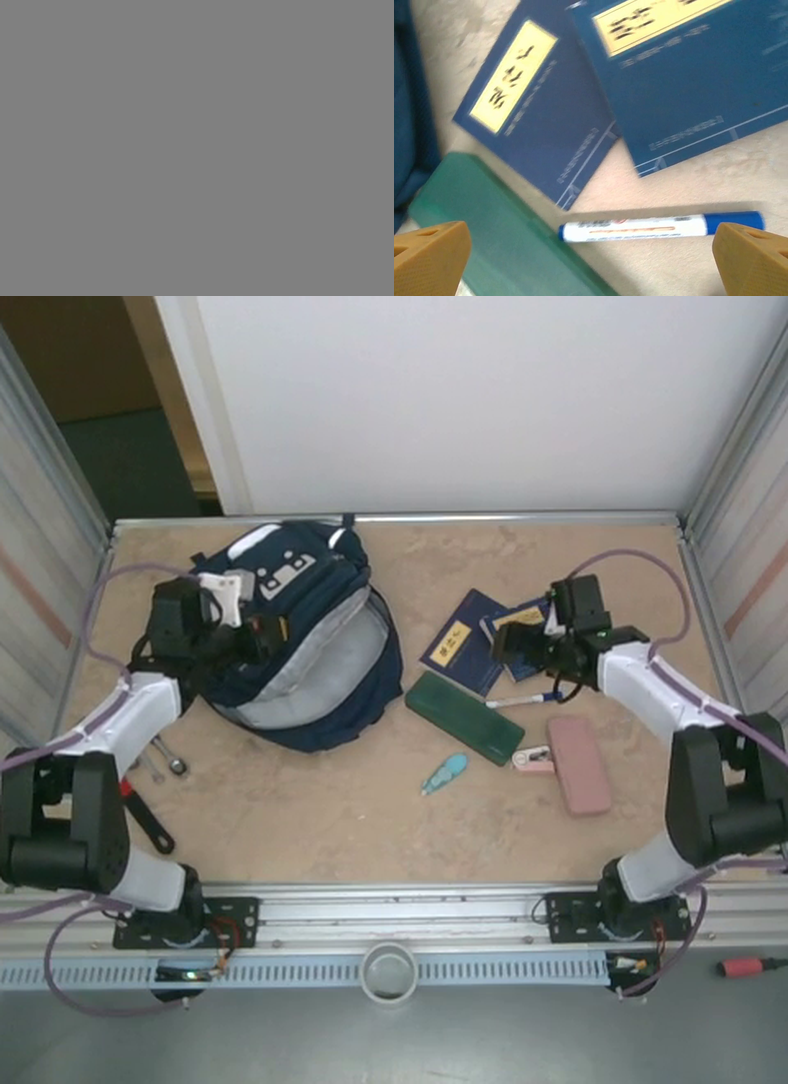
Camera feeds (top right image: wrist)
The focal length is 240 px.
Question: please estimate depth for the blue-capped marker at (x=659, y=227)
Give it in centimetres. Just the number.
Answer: 16.3

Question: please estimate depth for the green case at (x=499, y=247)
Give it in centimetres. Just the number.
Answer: 17.9

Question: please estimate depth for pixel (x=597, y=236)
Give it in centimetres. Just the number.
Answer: 17.2

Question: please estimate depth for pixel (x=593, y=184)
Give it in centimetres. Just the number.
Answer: 18.8

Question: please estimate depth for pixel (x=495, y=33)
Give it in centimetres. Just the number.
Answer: 22.7

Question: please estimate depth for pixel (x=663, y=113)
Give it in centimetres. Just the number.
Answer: 16.5

